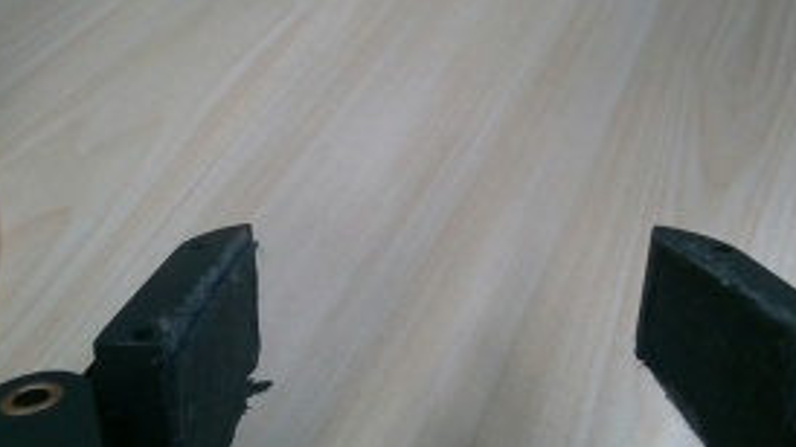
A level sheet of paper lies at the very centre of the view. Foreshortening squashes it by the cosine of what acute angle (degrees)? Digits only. 35
